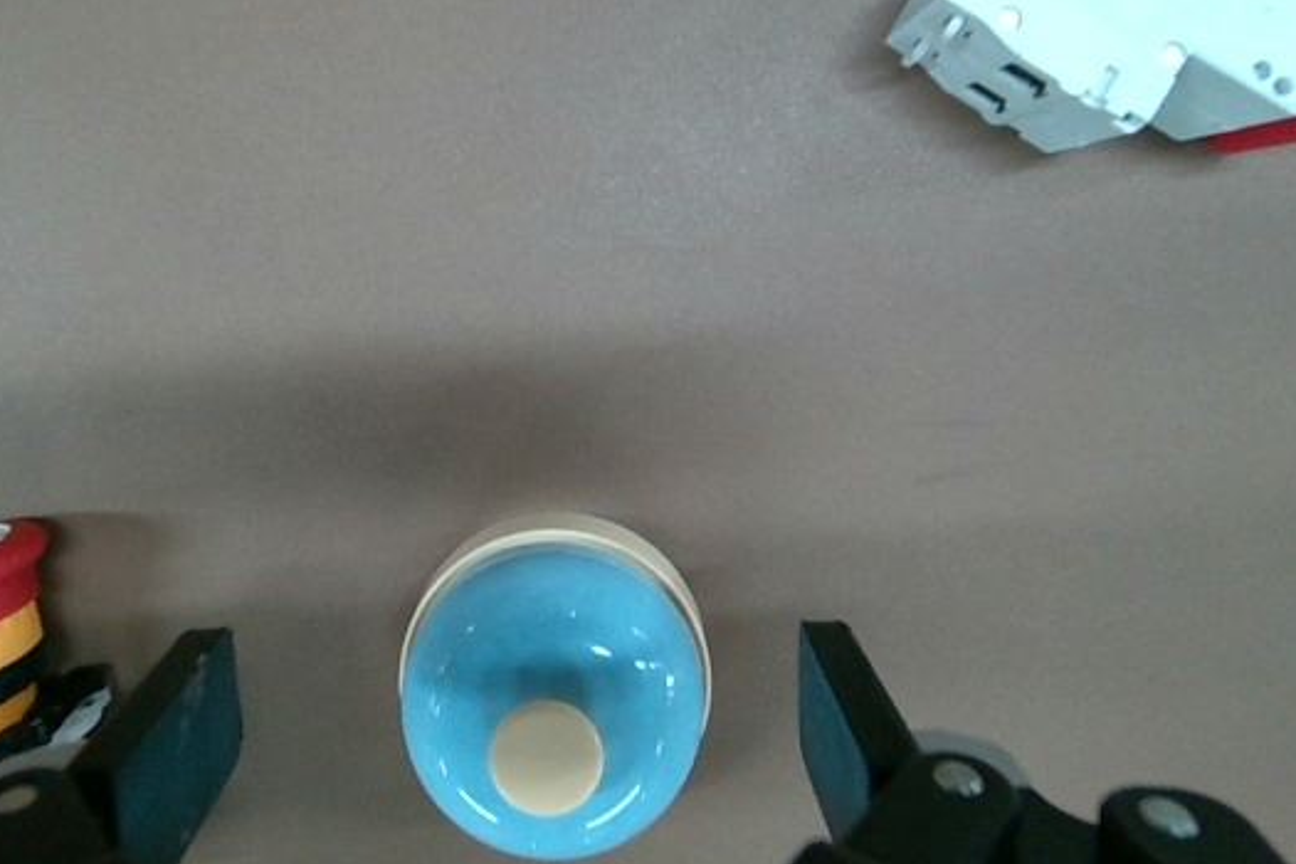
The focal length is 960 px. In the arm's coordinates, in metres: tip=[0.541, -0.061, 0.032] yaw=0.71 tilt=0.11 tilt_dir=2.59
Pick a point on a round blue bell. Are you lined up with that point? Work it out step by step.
Round blue bell: pixel (554, 692)
Spot straight below the gripper: (521, 627)
Offset right in the picture ≈ 0.006 m
Offset up in the picture ≈ -0.010 m
Picture right, in the arm's axes = (cos(yaw), sin(yaw)) = (cos(0.71), sin(0.71)) = (0.758, 0.652)
Picture up, in the arm's axes = (-sin(yaw), cos(yaw)) = (-0.652, 0.758)
Move = offset right × picture right + offset up × picture up = 0.006 × (0.758, 0.652) + (-0.010) × (-0.652, 0.758) = (0.011, -0.004) m
Goal = tip + move = (0.541, -0.061) + (0.011, -0.004) = (0.552, -0.065) m
Length of the move = √(0.011² + (-0.004)²) = 0.012 m
Lined up (within 0.02 m)? 0.012 < 0.02, so yes
